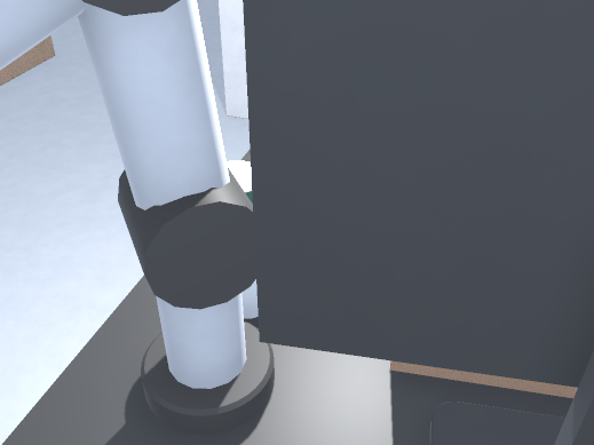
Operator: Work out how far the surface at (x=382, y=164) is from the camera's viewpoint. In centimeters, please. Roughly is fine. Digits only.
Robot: 36
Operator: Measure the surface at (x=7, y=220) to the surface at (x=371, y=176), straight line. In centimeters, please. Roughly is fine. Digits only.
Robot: 192
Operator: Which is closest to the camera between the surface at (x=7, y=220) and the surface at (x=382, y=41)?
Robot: surface at (x=382, y=41)
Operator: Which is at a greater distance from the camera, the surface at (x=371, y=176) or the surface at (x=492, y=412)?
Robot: surface at (x=492, y=412)
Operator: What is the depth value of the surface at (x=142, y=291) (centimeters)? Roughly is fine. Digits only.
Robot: 73
